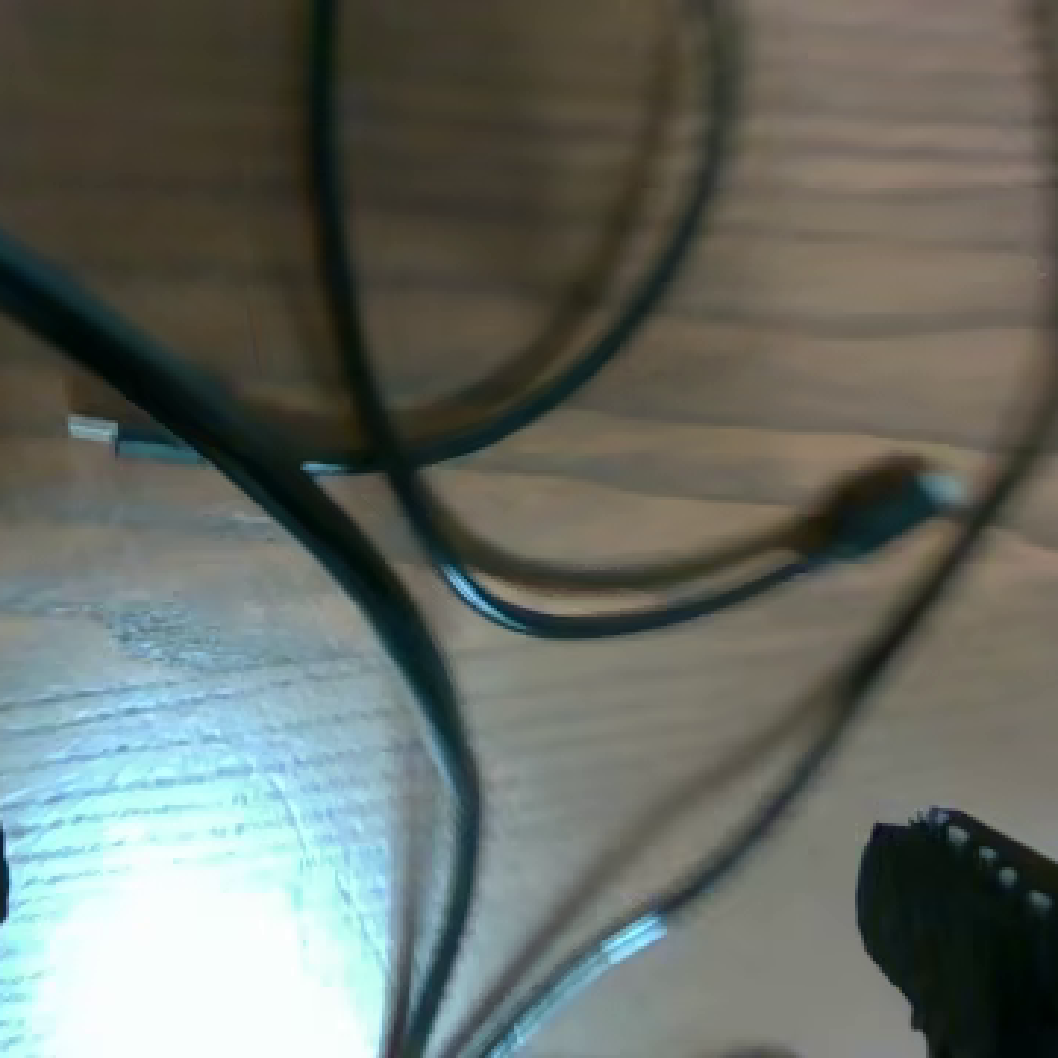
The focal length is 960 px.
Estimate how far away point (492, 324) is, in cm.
15.9
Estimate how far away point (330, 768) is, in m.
0.162
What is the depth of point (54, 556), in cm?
14.5
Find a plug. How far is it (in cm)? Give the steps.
Pixel: (891, 498)
Endpoints: (799, 548), (933, 474)
Size in the image = √((933 − 799)² + (548 − 474)²) = 153 px
Actual size ≈ 3.1 cm
Distance from the camera = focal length × actual size / size in the image = 960 × 3.1 / 153 = 19.5 cm
